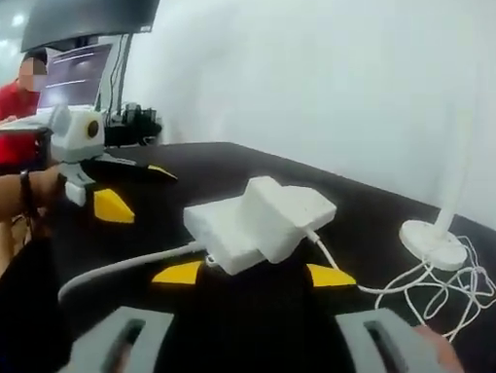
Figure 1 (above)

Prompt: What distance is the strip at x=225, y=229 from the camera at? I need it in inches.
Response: 7.7 in.

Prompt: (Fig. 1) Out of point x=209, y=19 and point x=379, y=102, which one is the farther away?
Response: Point x=209, y=19.

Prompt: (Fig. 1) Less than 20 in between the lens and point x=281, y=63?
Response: No.

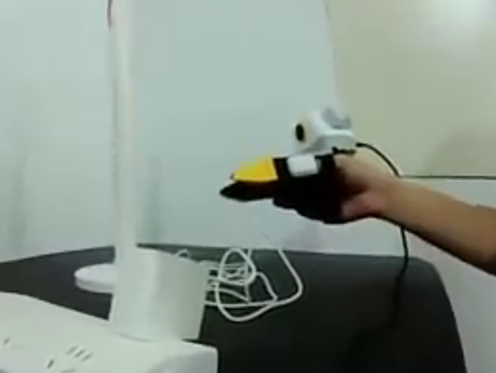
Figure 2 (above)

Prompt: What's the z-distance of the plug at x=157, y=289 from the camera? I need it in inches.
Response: 8.2 in.

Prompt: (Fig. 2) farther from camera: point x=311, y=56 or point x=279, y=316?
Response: Point x=311, y=56.

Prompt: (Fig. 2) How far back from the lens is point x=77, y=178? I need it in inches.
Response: 31.7 in.

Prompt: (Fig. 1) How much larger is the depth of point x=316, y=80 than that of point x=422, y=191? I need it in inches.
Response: 6.2 in.

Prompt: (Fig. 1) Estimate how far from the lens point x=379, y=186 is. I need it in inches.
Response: 21.6 in.

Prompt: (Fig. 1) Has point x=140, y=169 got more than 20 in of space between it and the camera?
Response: No.

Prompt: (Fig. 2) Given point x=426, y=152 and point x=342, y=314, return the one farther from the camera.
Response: Point x=426, y=152.

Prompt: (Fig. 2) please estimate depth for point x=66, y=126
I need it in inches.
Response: 30.7 in.

